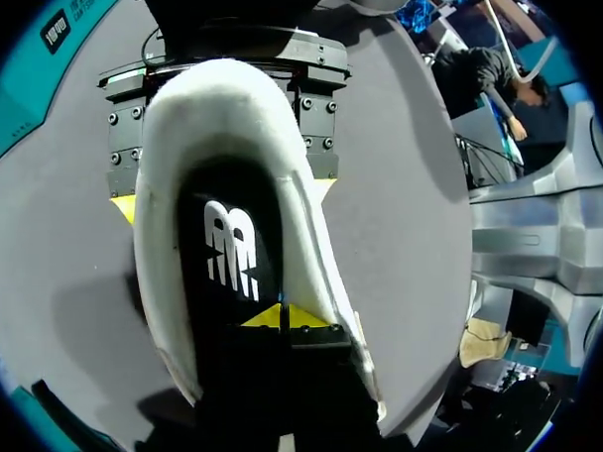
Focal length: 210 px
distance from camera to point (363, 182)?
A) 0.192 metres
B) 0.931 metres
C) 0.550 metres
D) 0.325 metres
A
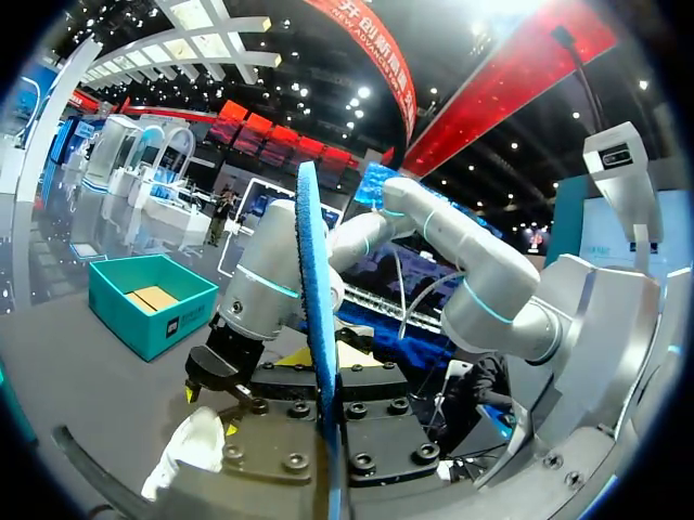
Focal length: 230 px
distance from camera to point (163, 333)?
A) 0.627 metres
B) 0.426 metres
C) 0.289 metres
B
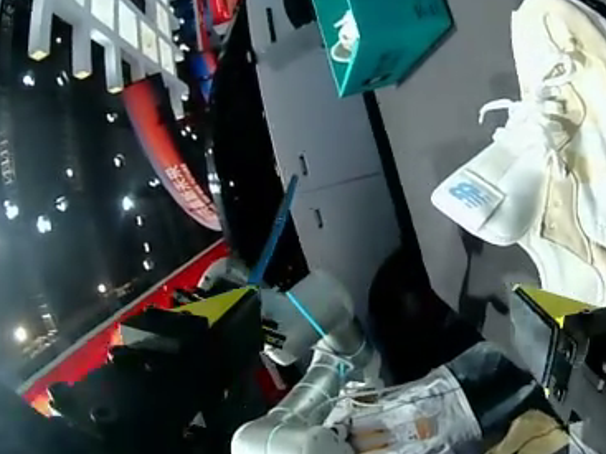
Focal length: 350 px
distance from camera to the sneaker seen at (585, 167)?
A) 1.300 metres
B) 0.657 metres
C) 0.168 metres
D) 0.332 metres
C
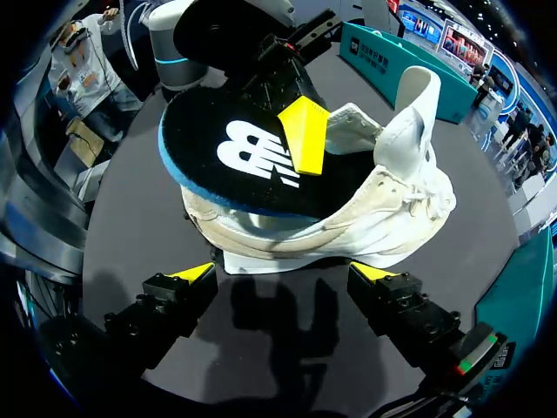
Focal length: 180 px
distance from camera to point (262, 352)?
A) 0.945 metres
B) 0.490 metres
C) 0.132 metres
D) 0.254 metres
C
